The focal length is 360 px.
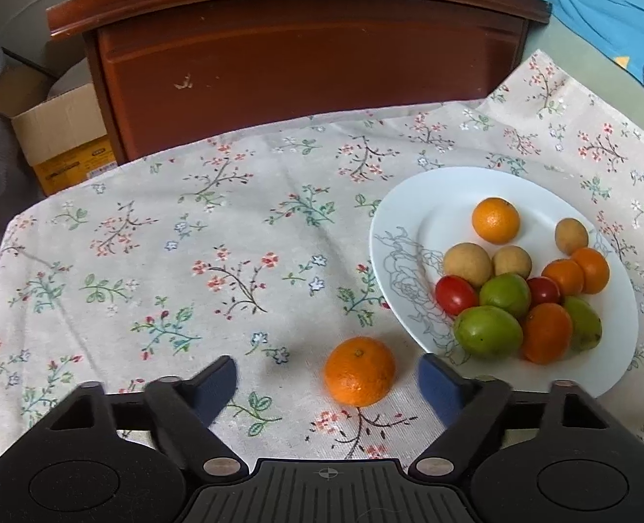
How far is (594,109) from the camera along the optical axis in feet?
0.908

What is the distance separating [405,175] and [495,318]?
0.548 ft

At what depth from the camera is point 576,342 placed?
0.557 feet

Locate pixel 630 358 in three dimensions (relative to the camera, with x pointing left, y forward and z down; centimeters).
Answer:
(-19.3, 16.1, 5.9)

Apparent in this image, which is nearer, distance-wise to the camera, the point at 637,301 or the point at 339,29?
the point at 637,301

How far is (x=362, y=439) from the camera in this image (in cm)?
15.5

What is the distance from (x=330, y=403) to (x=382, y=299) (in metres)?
0.071

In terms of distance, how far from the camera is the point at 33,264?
21.5cm

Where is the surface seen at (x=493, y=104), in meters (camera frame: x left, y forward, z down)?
(-0.204, 0.372, -0.190)

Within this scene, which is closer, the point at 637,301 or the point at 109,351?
the point at 109,351

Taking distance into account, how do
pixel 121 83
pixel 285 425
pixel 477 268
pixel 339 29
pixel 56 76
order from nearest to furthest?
pixel 285 425
pixel 477 268
pixel 121 83
pixel 339 29
pixel 56 76

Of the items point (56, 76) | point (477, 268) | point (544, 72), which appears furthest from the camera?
point (56, 76)

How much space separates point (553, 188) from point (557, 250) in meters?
0.095

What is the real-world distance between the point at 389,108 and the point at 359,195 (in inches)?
5.34

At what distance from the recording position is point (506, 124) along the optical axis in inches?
14.34

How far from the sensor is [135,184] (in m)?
0.271

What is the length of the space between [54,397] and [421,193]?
0.911 feet

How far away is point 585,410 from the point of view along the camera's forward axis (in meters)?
0.070

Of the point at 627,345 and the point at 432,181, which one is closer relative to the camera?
the point at 627,345

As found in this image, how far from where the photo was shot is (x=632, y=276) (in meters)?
0.224

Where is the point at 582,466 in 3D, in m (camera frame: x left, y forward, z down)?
(-0.048, 0.046, 0.038)

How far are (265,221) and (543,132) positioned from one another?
0.336 m

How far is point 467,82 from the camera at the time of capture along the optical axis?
0.356 m
